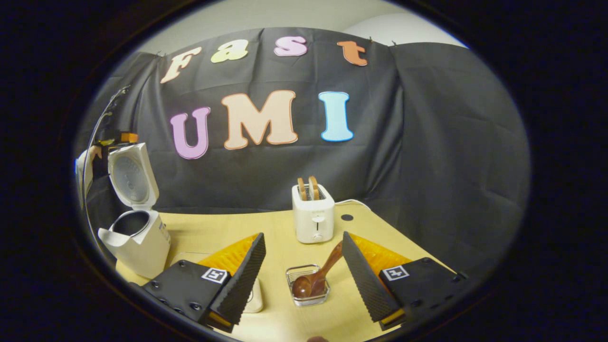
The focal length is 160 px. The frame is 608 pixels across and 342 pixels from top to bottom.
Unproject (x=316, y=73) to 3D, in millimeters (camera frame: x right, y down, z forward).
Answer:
(71, -659, 697)

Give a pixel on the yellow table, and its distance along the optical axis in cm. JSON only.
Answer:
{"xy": [213, 232], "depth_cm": 50.2}

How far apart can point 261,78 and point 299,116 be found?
0.33m

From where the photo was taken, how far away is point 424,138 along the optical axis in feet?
2.15

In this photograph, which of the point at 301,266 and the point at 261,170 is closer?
the point at 301,266

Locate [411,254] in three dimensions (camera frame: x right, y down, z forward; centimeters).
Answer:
(35.9, 30.5, 34.6)

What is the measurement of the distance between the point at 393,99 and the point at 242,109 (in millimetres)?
913

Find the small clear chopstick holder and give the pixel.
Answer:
[310, 302]

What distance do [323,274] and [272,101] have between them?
2.647ft

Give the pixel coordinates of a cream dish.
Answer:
(255,299)

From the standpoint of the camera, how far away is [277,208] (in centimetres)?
81.7

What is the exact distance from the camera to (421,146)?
0.68 m

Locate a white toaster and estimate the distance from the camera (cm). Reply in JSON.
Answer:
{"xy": [312, 214], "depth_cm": 43.5}

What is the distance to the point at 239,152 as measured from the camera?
0.71m

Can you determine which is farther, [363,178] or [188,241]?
[363,178]

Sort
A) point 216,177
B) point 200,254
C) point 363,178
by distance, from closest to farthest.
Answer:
point 200,254, point 216,177, point 363,178

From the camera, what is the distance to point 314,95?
72.0 cm

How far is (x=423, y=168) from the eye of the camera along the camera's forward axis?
0.68m

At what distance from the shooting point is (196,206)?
712 millimetres

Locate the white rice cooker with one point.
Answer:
(137, 240)

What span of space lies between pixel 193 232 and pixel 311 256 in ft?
1.64

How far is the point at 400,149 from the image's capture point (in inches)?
31.93
